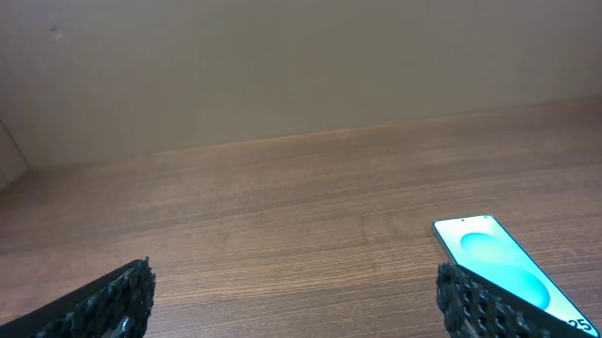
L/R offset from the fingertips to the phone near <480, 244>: 18.3 cm to the right.
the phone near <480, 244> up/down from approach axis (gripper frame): 13.3 cm down.
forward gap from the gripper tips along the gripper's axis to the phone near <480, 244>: 17.5 cm.
